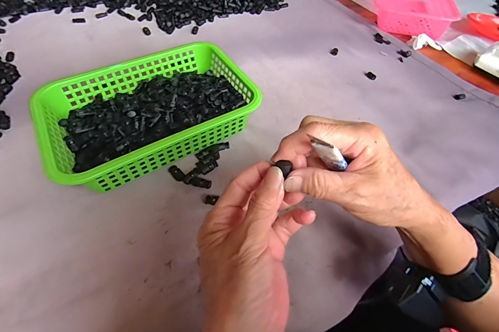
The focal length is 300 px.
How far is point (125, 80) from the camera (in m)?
0.45
